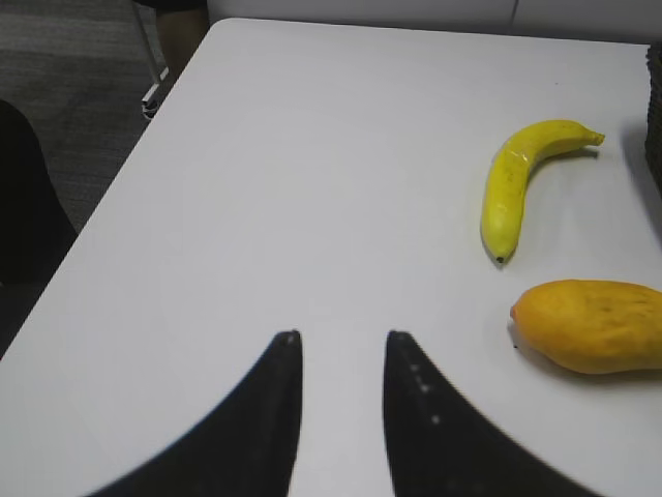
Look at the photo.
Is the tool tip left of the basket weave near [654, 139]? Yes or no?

yes

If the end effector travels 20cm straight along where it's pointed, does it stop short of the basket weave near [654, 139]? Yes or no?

yes

